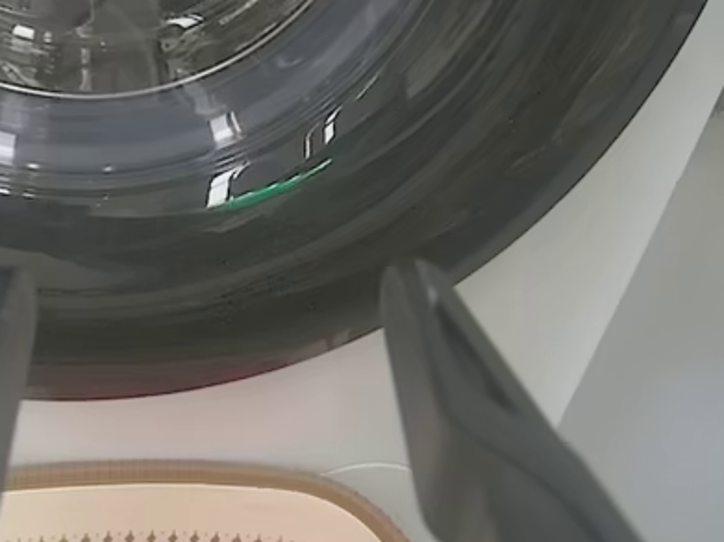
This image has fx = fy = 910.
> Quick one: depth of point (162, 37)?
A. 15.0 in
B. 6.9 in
A. 15.0 in
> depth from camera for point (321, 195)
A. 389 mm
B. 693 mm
A. 389 mm
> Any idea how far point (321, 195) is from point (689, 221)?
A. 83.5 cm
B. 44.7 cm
A. 83.5 cm
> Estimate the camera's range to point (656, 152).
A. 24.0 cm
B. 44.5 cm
B. 44.5 cm
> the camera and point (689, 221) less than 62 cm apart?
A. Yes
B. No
B. No
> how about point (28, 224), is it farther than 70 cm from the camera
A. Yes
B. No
B. No
